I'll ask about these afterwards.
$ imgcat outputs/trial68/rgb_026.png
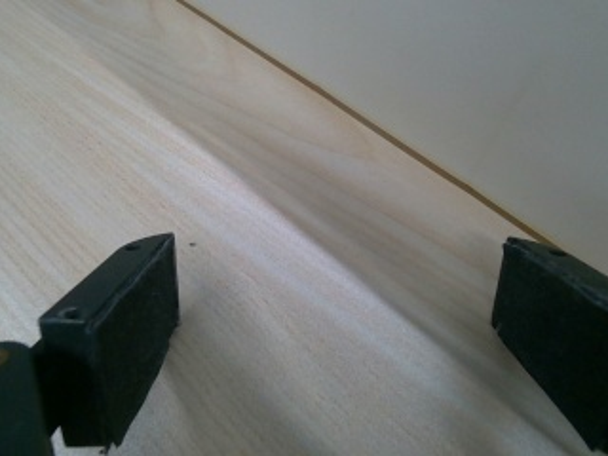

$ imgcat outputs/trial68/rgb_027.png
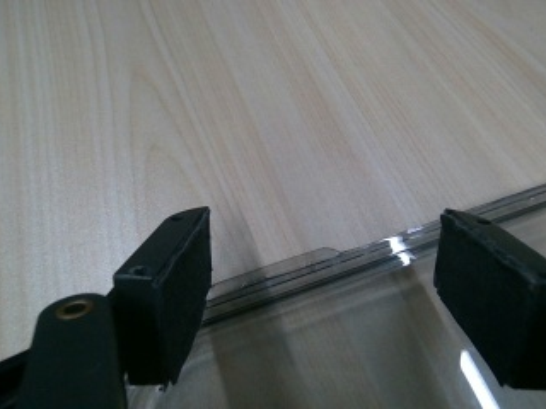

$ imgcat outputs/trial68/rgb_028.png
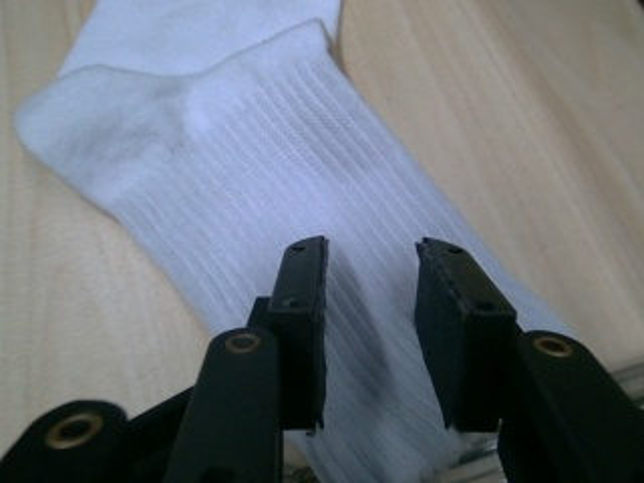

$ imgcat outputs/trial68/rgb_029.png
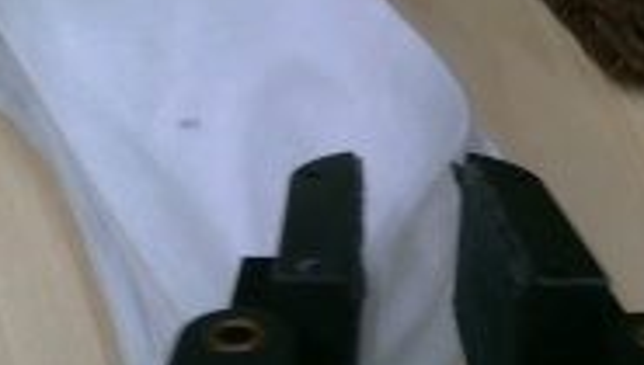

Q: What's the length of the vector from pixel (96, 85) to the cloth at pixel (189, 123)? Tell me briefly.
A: ~2.4 cm
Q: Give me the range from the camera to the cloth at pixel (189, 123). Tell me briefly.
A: 16.7 cm, roughly.
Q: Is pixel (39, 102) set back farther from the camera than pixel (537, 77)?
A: No
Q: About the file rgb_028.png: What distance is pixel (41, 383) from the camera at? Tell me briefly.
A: It's roughly 10.5 cm from the lens.
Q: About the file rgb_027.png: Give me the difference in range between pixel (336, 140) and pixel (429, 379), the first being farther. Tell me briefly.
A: Roughly 4.0 cm farther from the camera.
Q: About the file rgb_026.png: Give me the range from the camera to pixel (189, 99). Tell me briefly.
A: Approximately 14.0 cm.
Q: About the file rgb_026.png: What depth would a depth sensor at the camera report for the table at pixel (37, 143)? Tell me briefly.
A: It's 13.1 cm away.
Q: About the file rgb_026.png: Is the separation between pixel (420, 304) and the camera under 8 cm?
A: No
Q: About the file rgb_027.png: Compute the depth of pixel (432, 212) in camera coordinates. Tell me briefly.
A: I'd estimate 12.2 cm.
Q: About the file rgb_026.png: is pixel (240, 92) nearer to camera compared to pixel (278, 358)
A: No
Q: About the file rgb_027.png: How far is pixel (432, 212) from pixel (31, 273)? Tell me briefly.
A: About 13.2 cm apart.
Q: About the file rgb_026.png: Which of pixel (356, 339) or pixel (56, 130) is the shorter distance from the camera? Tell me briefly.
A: Pretty sure it's pixel (356, 339).
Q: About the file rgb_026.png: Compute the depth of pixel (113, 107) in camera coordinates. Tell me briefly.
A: Around 13.9 cm.
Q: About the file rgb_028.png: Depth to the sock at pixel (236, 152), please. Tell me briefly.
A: Approximately 12.8 cm.
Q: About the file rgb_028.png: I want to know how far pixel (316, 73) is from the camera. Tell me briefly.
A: The camera is 13.3 cm from pixel (316, 73).
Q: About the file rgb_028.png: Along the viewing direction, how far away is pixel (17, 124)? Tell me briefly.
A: Estimated at 13.0 cm.
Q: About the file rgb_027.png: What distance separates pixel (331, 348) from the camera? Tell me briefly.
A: Approximately 10.4 cm.
